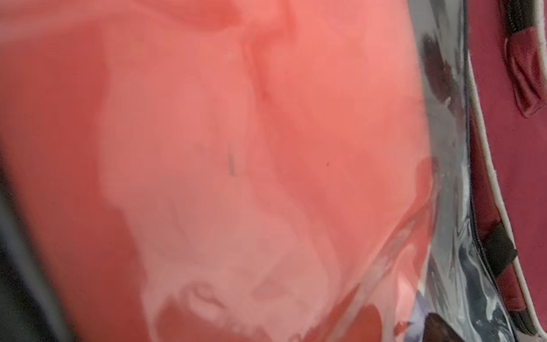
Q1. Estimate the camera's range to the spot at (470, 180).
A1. About 14.6 centimetres

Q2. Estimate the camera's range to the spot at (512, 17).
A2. About 14.1 centimetres

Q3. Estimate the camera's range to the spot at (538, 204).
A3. About 16.9 centimetres

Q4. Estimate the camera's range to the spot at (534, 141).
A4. About 16.0 centimetres

